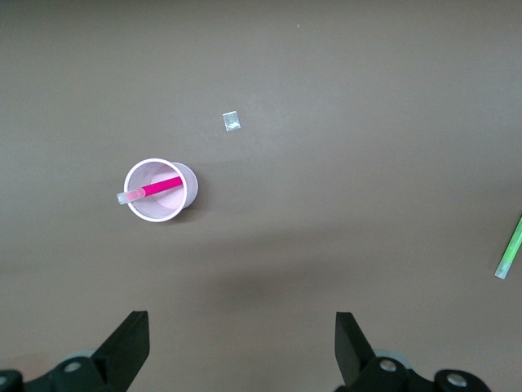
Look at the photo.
* **finger-to-pink marker gap:** 0.333 metres
* **finger alignment to the small pale scrap at pixel 231,118:** 0.044 metres left, then 0.166 metres up
* **fingertip plane to the small pale scrap at pixel 231,118:** 0.379 metres
